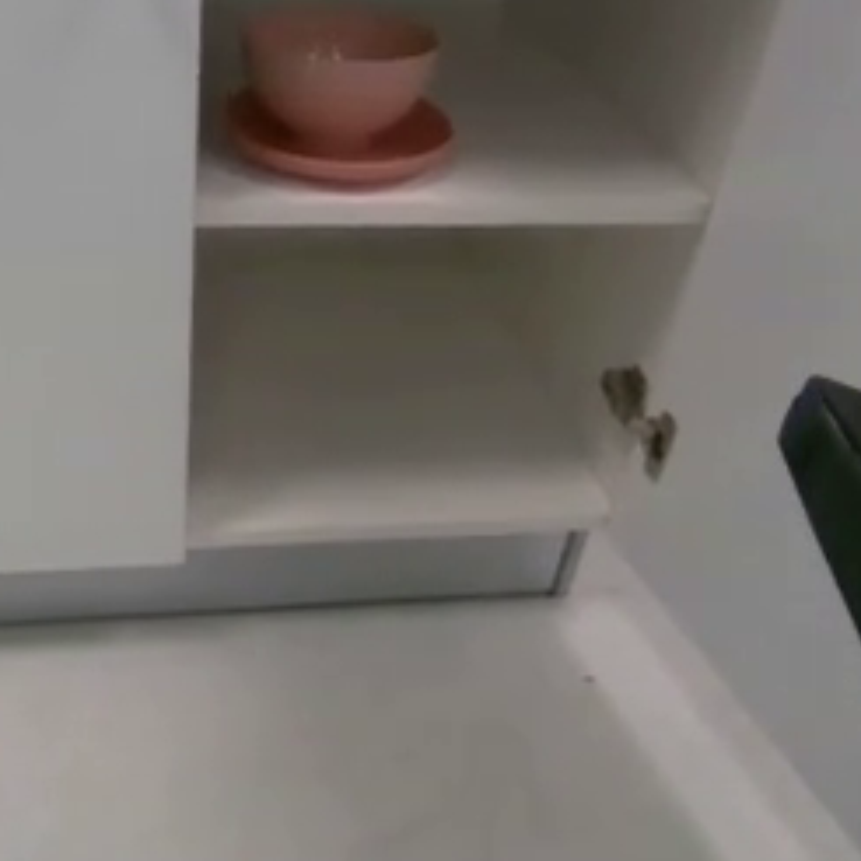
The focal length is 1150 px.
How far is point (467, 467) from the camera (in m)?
1.03
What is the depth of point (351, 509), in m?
0.99
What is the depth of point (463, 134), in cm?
90.2
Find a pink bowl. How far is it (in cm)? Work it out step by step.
Pixel: (365, 82)
Opposite edges: (250, 78), (428, 78)
Size in the image = 428 - 250 = 178 px
Actual size ≈ 12.8 cm
Depth = focal length · actual size / size in the image = 1150 · 12.8 / 178 = 82.7 cm
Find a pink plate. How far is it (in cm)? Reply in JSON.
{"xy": [411, 145], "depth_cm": 83.8}
